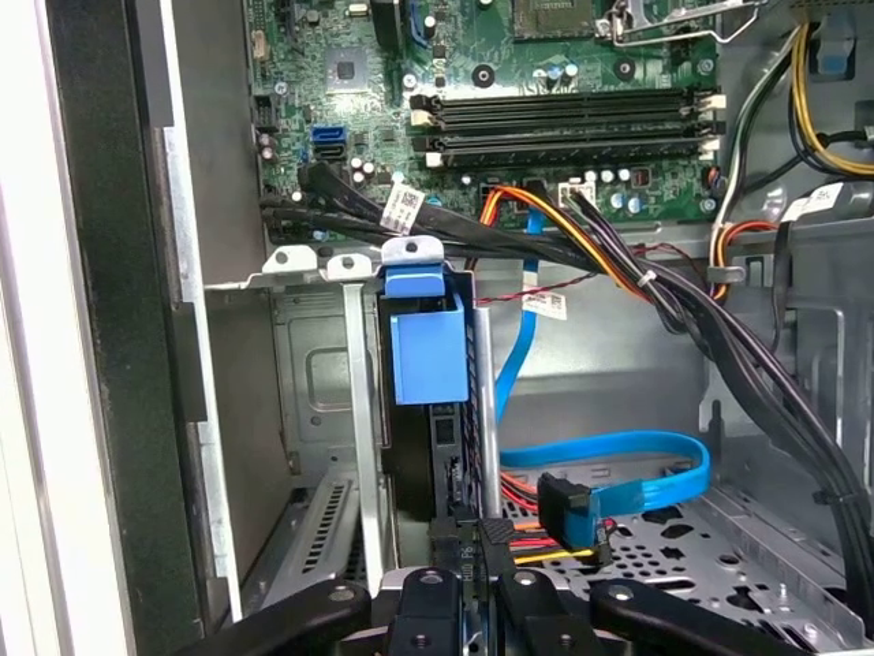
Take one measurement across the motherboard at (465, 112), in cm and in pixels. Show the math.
Physical span ≈ 23.9 cm
Edges: (254, 112), (716, 112)
Apparent span = 716 - 254 = 462 px
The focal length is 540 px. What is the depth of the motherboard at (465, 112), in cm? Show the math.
Distance = focal length × physical span / apparent span = 540 × 23.9 / 462 = 27.9 cm
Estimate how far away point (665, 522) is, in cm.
27.1
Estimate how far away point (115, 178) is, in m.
0.132
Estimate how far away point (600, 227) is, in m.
0.248
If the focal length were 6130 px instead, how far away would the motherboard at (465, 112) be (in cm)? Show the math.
Distance = focal length × physical span / apparent span = 6130 × 23.9 / 462 = 317.1 cm
